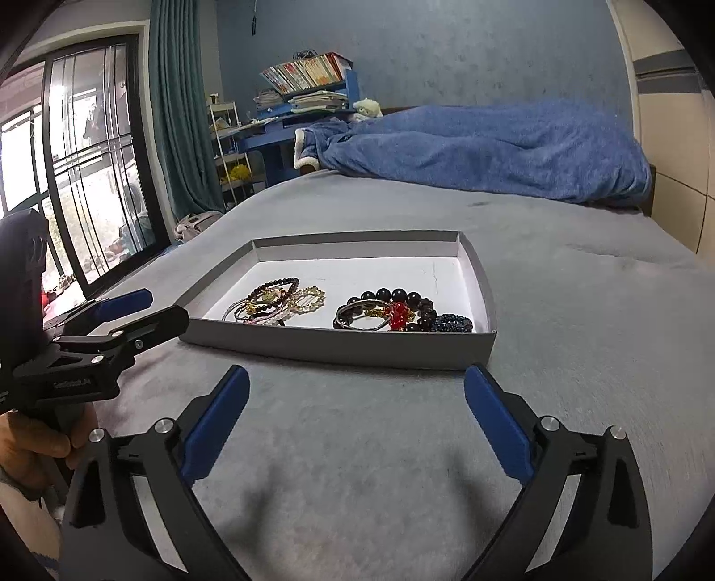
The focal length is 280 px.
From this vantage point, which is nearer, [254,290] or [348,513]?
[348,513]

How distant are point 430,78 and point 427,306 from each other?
5.781 ft

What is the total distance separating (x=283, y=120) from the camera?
135.0cm

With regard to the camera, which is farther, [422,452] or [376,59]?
[376,59]

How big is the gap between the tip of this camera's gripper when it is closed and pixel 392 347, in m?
0.058

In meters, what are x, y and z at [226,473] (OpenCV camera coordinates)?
(-0.078, 0.110, 0.127)

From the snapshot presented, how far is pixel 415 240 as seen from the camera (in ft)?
1.095

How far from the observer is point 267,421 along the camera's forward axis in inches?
6.44

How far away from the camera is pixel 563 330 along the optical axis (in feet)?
0.652

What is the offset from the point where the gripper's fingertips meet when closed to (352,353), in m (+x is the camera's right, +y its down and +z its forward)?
(-0.002, 0.007, 0.063)

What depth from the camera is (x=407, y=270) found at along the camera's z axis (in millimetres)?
317

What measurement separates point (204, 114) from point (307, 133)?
1.351m

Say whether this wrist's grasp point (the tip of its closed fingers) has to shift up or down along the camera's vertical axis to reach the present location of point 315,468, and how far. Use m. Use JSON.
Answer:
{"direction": "down", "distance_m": 0.064}

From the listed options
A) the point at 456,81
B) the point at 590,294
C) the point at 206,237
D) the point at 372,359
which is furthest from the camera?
the point at 456,81

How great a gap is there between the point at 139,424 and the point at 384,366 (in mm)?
207

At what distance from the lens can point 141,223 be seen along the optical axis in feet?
5.384

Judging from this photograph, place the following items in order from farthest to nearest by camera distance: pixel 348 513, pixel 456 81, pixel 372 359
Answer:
1. pixel 456 81
2. pixel 372 359
3. pixel 348 513

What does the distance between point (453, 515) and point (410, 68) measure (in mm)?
1971

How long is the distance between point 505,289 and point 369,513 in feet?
0.834

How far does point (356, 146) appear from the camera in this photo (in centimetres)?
96.9

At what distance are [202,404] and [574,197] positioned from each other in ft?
3.159

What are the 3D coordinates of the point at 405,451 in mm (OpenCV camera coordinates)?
(30, 91, 138)

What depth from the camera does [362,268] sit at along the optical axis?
336 millimetres

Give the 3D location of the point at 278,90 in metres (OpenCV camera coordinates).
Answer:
(-0.523, -1.389, 1.450)

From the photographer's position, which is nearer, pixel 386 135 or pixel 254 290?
pixel 254 290

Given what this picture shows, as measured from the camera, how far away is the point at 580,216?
0.491 meters

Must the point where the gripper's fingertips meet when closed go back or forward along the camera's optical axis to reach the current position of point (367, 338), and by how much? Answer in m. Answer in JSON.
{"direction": "forward", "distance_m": 0.053}
